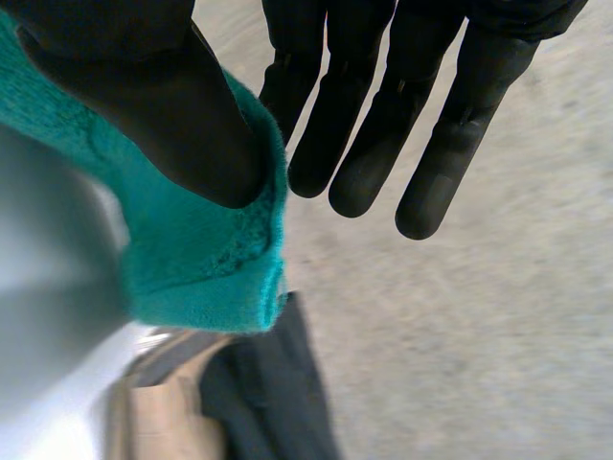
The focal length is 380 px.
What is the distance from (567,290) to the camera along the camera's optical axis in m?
0.613

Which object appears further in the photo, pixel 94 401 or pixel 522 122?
pixel 522 122

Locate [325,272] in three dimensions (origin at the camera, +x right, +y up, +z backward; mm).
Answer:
(41, -85, -703)

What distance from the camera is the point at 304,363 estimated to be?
345 mm

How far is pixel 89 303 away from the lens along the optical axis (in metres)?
0.370

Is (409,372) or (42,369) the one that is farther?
(409,372)

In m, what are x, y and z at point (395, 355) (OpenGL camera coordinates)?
(0.171, -0.239, -0.701)

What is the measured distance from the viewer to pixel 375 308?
693mm

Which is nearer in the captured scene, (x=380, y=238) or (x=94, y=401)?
(x=94, y=401)

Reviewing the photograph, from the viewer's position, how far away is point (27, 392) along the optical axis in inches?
11.44

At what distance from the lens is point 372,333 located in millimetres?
704

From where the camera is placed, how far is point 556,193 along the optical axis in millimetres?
591

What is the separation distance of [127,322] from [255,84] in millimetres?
455

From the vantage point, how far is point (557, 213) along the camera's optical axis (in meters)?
0.596

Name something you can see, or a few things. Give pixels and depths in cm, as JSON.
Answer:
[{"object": "dark garment", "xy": [279, 403], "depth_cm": 29.7}]

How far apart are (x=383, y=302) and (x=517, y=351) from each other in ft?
0.793

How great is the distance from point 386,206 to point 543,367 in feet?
1.269

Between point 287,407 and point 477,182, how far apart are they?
48.5 centimetres
